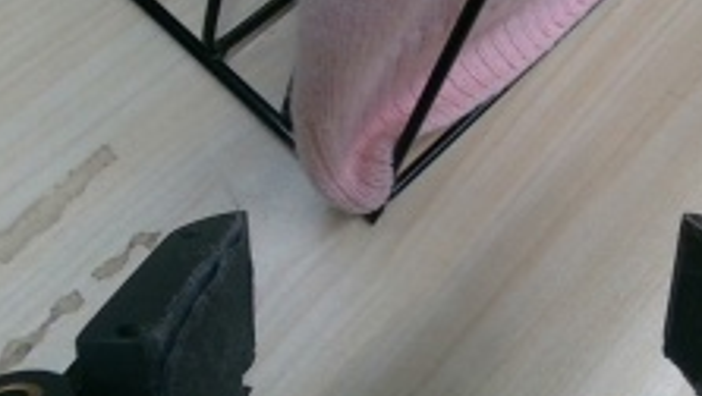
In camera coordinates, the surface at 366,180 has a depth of 15.8 cm.
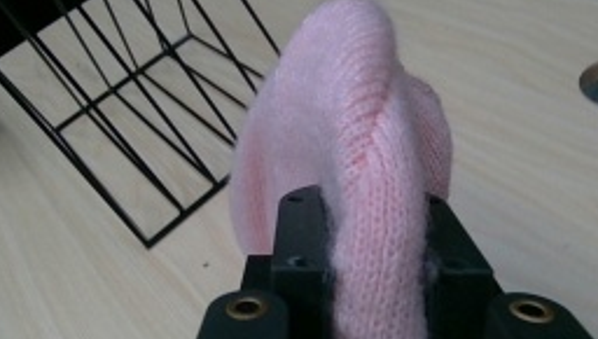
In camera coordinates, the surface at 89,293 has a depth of 33.8 cm.
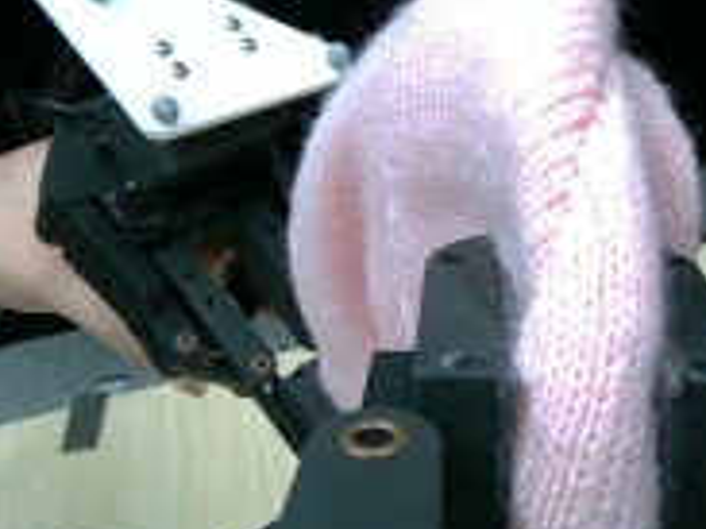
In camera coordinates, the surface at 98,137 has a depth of 24.7 cm.
